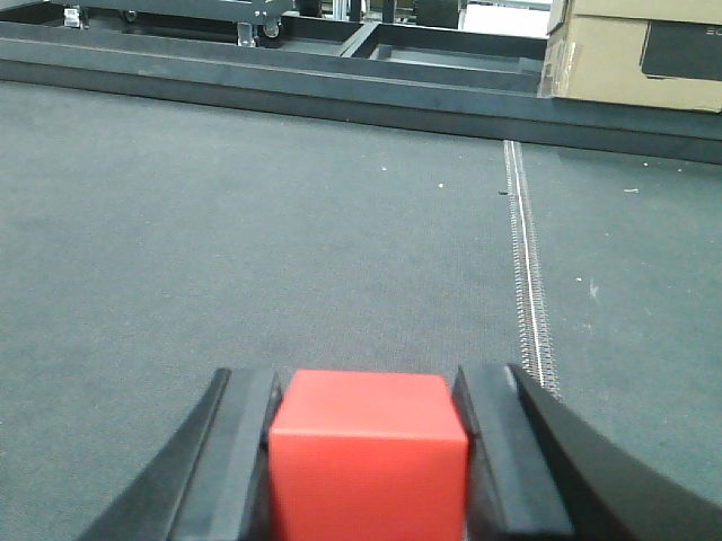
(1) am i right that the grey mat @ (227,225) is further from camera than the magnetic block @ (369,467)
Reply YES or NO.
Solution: YES.
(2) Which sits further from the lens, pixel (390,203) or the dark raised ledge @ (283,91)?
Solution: The dark raised ledge @ (283,91).
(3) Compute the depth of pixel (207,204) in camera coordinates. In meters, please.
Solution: 0.708 m.
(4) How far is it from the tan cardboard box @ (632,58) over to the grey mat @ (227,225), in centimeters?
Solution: 63.1 cm.
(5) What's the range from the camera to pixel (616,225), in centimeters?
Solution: 70.7 cm.
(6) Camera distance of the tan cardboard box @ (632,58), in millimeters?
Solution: 822 mm.
